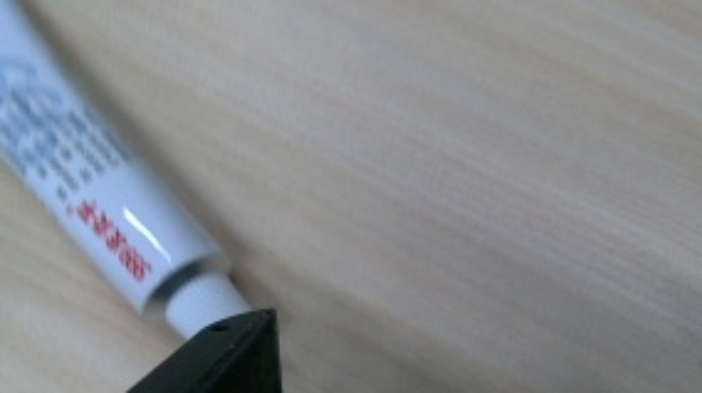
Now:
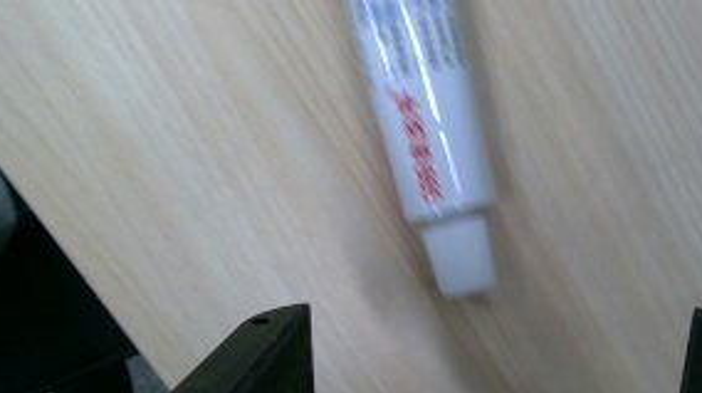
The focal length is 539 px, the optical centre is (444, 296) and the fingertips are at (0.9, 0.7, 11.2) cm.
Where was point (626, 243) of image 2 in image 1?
[389, 240]
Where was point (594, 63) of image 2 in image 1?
[272, 120]
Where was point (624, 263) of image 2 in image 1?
[397, 258]
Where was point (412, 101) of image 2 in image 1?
[92, 205]
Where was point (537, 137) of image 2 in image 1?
[254, 197]
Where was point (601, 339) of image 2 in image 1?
[423, 339]
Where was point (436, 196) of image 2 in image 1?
[145, 270]
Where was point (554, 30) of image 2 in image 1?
[223, 114]
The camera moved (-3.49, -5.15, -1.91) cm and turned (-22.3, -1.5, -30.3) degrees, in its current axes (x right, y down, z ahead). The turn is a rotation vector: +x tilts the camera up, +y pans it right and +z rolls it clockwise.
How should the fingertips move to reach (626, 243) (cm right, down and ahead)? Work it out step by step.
Match in image 1: (389, 240)
Lens distortion: small
With the camera's turn undone = (389, 240) rotated by (22.3, 1.5, 30.3) degrees = (497, -3)
Disparity in y = -3 - 243 = -246 px
Pixels from centre = -3 - 296 = -299 px
Depth = (focal length × move down - pixels from centre × move ahead) / disparity = (539 × (-5.15) - (-299) × (-1.91)) / (-246) = (-2775.85 - 571.09) / (-246) = -3346.94 / (-246) = 13.6 cm
Right of the camera = (x - centre x) × depth / focal length = (626 - 444) × 13.6 / 539 = 4.6 cm
Down from the camera = (y - centre y) × depth / focal length = (243 - 296) × 13.6 / 539 = -1.3 cm
Offset = (right, down, depth) - fingertips = (4.6, -1.3, 13.6) - (0.9, 0.7, 11.2) = (3.7, -2.0, 2.4) cm
Between the fingers? no
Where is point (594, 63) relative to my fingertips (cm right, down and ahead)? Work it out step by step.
Match in image 1: (272, 120)
Lens distortion: small
With the camera's turn undone = (272, 120) rotated by (22.3, 1.5, 30.3) degrees = (449, -236)
Disparity in y = -236 - 63 = -299 px
Pixels from centre = -236 - 296 = -532 px
Depth = (focal length × move down - pixels from centre × move ahead) / disparity = (539 × (-5.15) - (-532) × (-1.91)) / (-299) = (-2775.85 - 1016.12) / (-299) = -3791.97 / (-299) = 12.7 cm
Right of the camera = (x - centre x) × depth / focal length = (594 - 444) × 12.7 / 539 = 3.5 cm
Down from the camera = (y - centre y) × depth / focal length = (63 - 296) × 12.7 / 539 = -5.5 cm
Offset = (right, down, depth) - fingertips = (3.5, -5.5, 12.7) - (0.9, 0.7, 11.2) = (2.6, -6.2, 1.5) cm
Between the fingers? no
